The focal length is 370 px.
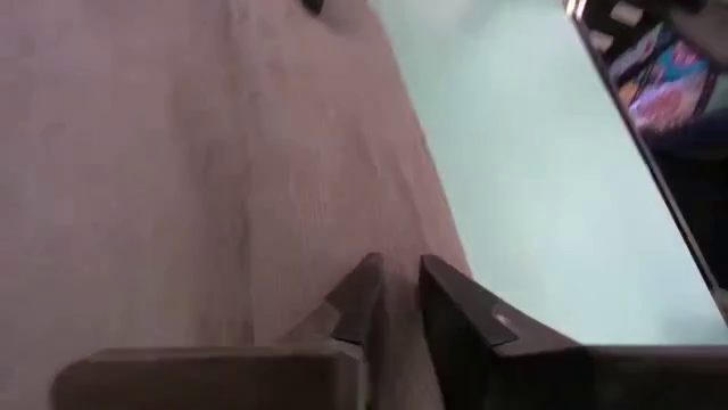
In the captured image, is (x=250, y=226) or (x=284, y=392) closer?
(x=284, y=392)

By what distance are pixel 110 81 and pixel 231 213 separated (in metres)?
0.081

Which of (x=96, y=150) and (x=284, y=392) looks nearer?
(x=284, y=392)

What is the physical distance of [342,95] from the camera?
0.179 m

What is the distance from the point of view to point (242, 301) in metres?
0.127

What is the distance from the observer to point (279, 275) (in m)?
0.133

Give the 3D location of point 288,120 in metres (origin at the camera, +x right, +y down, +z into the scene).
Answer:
(-0.035, -0.039, 0.162)

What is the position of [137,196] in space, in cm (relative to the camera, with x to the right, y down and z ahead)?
(-8.6, -0.5, 13.6)

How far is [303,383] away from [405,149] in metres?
0.145

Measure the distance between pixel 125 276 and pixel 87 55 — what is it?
0.336 feet

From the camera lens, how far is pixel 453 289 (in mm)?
80

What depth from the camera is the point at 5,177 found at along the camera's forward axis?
0.409 ft

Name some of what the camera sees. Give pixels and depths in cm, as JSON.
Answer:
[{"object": "cloth", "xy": [171, 171], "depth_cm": 14.4}]

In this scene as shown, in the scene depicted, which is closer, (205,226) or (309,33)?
(205,226)

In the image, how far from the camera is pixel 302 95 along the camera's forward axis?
171 millimetres

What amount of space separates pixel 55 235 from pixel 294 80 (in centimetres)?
11.1

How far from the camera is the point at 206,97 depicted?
6.35 inches

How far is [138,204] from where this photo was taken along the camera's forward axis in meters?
0.135
